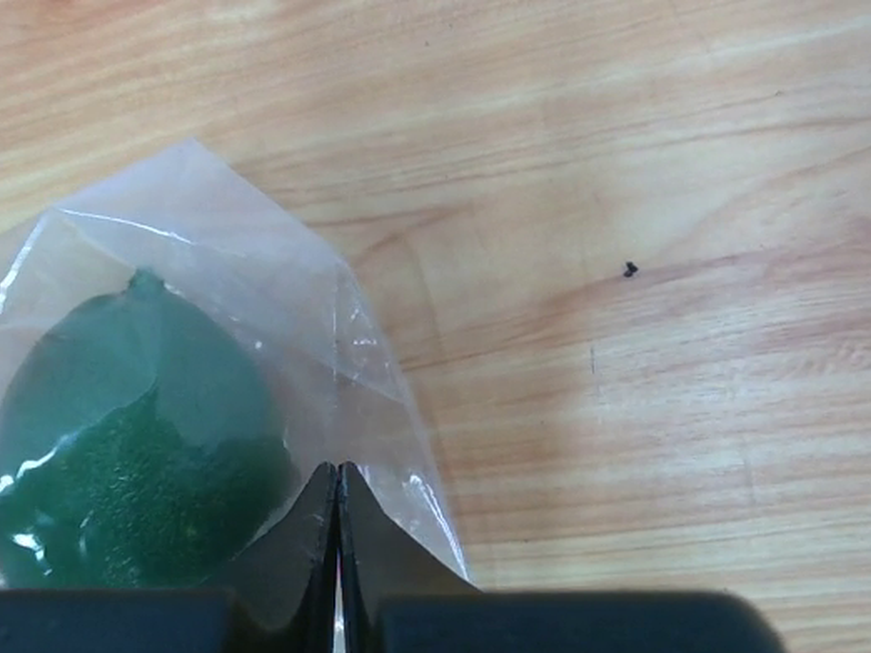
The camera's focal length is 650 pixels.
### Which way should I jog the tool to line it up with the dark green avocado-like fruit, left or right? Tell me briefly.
Relative to the end effector, the dark green avocado-like fruit falls on the left.

